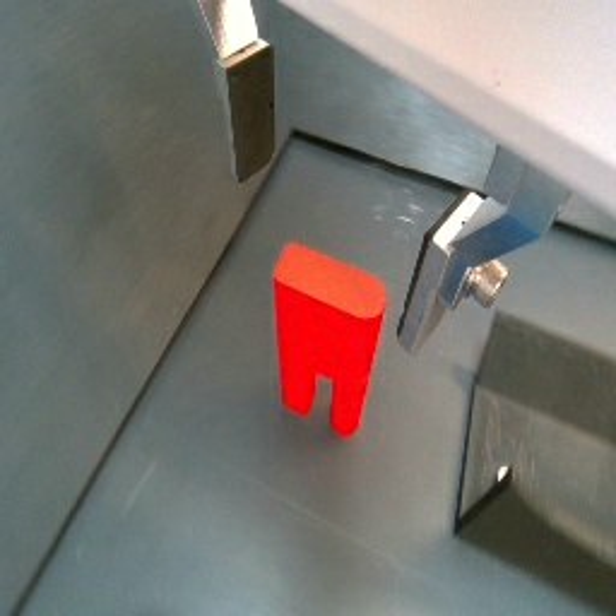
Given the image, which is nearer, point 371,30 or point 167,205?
point 371,30

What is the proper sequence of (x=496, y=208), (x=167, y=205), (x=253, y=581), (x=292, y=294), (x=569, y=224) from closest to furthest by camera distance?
(x=496, y=208)
(x=292, y=294)
(x=253, y=581)
(x=167, y=205)
(x=569, y=224)

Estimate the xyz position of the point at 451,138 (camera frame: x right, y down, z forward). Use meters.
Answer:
(0.136, -0.117, 0.339)

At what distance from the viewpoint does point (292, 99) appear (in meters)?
0.379

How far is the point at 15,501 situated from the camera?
0.659 ft

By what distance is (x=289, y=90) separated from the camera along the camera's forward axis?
379mm

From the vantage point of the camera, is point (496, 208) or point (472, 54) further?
point (496, 208)

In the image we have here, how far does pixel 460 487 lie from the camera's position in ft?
0.752

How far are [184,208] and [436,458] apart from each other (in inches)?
8.82

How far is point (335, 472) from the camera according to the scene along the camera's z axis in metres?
0.237

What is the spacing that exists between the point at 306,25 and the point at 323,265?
27.0cm

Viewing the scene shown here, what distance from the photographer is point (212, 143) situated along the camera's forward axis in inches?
12.30

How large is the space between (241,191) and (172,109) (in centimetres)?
7.3

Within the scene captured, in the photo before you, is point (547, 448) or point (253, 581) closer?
point (253, 581)

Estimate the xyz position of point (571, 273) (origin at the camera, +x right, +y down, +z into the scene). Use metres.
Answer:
(0.224, -0.023, 0.308)

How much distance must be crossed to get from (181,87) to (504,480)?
11.60 inches

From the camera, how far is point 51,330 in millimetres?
220

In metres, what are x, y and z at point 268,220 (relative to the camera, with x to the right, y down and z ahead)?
(-0.029, -0.060, 0.336)

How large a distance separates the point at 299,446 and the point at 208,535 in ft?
0.221

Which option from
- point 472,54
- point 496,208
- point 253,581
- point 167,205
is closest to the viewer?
point 472,54

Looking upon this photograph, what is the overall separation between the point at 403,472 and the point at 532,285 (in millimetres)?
168

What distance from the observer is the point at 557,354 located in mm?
238

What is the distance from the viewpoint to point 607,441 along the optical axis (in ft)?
0.775
